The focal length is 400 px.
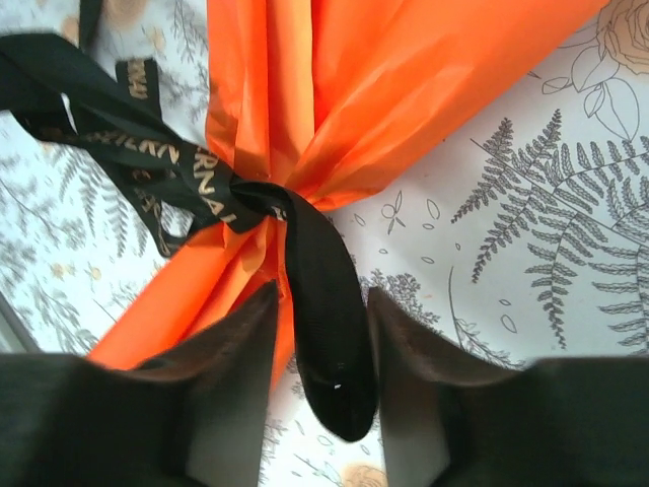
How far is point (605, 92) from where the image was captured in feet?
0.508

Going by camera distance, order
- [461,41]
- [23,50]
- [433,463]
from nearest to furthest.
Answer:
[433,463], [461,41], [23,50]

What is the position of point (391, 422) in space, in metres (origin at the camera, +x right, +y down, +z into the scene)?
(0.015, 0.041, 0.090)

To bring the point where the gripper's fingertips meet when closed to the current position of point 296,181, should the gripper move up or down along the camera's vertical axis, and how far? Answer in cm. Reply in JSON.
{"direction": "up", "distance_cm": 4.4}

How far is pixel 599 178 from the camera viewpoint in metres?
0.157

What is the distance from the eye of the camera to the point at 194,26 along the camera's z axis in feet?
0.774

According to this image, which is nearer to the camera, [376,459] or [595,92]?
[595,92]

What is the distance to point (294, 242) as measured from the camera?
0.130 meters

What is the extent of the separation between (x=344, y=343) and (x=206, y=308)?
0.078 metres

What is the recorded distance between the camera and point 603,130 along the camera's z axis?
0.155 meters

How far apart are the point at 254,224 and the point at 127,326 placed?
0.071 meters

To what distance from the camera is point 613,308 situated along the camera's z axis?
156 millimetres

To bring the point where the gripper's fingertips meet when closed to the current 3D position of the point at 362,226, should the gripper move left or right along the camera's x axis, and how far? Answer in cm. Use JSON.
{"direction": "right", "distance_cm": 1.9}

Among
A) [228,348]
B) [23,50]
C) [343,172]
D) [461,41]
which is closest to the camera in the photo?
[228,348]

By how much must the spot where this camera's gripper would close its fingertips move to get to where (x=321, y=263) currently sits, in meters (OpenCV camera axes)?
(0.000, -0.012, -0.019)

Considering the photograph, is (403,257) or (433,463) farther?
(403,257)

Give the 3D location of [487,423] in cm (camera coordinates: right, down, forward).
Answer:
(1.9, 2.1, 4.6)

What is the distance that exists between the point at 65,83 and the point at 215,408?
179 mm

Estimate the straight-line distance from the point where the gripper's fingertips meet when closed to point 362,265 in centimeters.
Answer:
5.3

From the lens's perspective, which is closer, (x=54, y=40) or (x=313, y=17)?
(x=313, y=17)

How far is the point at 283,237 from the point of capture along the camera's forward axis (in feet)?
0.564

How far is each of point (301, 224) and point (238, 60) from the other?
0.085m

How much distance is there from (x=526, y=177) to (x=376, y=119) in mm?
72

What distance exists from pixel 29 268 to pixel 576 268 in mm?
364

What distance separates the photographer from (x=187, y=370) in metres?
0.067

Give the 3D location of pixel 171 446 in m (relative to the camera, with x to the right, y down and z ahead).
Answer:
(-0.022, 0.029, 0.056)

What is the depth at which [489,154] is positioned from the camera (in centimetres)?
17.3
